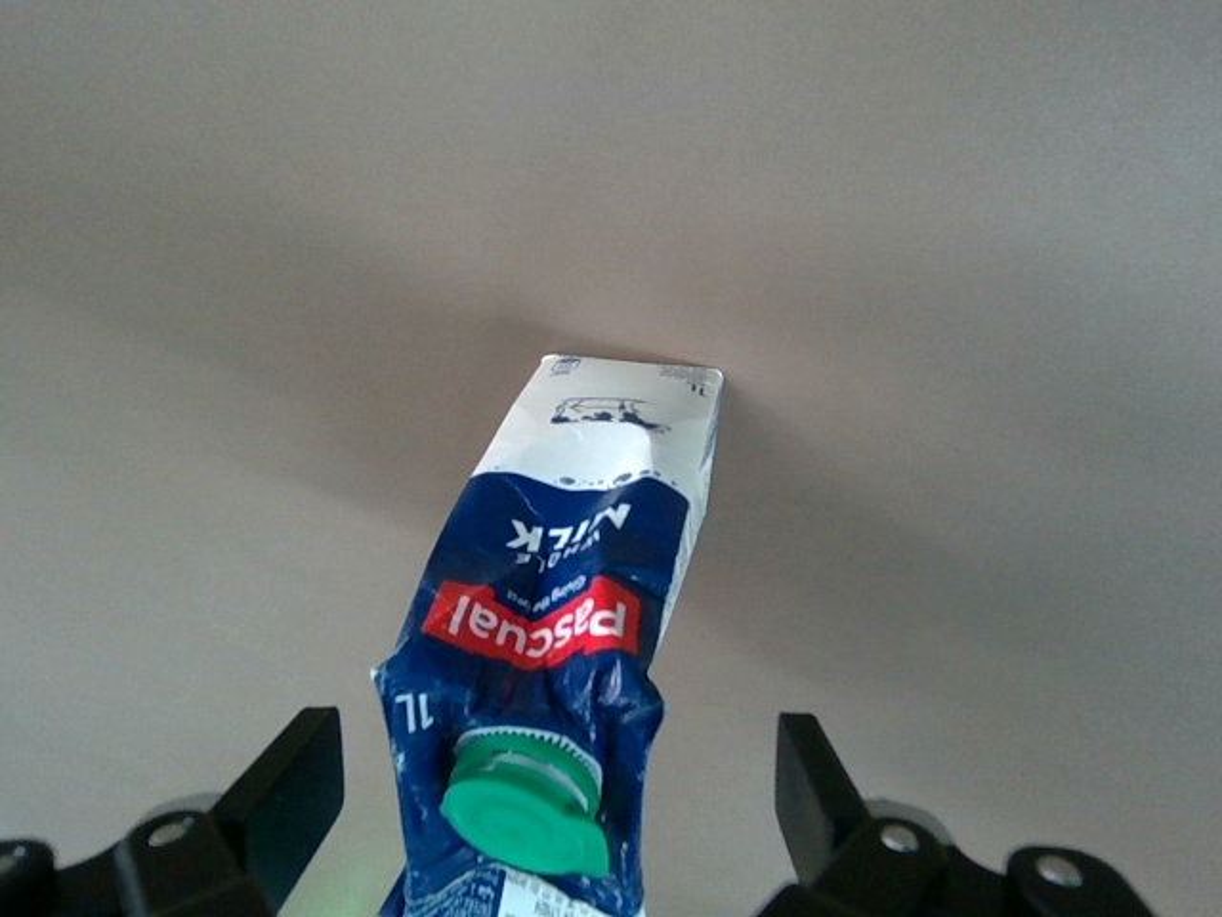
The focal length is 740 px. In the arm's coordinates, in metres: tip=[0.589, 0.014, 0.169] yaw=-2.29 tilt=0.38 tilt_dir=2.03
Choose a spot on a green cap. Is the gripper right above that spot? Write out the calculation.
Green cap: at (520, 801)
Going straight down, the gripper lands at: (567, 730)
Offset right in the image ≈ -0.003 m
Offset up in the image ≈ 0.009 m (measured parallel to the ground, though from here the point appears below the landing spot)
Image right, in the arm's axes = (cos(yaw), sin(yaw)) = (cos(-2.29), sin(-2.29)) = (-0.659, -0.752)
Image up, in the arm's axes = (-sin(yaw), cos(yaw)) = (0.752, -0.659)
Move = offset right · image right + offset up · image up = -0.003 · (-0.659, -0.752) + 0.009 · (0.752, -0.659) = (0.009, -0.004) m
New position = tip + move = (0.589, 0.014) + (0.009, -0.004) = (0.598, 0.010) m
Distance to move = √(0.009² + (-0.004)²) = 0.010 m
Lined up (within 0.02 m)? 0.010 < 0.02, so yes
